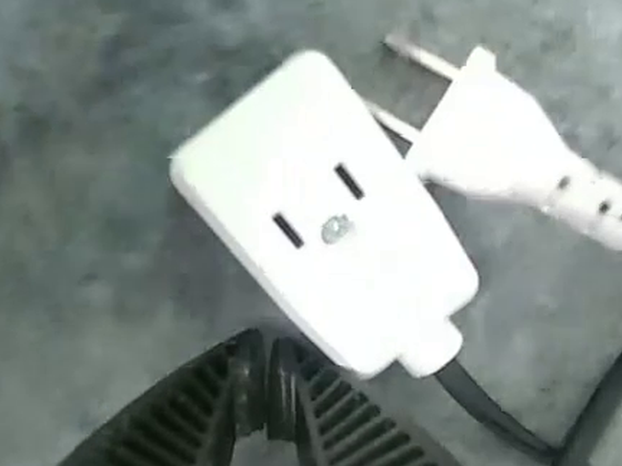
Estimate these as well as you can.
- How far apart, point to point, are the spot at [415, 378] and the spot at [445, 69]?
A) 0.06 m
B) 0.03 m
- A)
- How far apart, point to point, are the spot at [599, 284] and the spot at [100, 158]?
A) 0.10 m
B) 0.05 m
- A)
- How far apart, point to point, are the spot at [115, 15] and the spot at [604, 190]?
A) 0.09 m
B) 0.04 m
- A)
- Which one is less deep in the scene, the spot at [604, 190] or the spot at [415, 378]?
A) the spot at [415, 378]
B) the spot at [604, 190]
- B)
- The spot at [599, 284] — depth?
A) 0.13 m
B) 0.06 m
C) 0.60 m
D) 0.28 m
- A)
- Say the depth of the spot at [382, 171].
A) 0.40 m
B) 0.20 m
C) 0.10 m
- C)
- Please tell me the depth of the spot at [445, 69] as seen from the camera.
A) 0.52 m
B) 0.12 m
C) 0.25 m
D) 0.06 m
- B)
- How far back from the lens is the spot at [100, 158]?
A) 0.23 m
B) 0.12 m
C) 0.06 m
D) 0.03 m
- B)
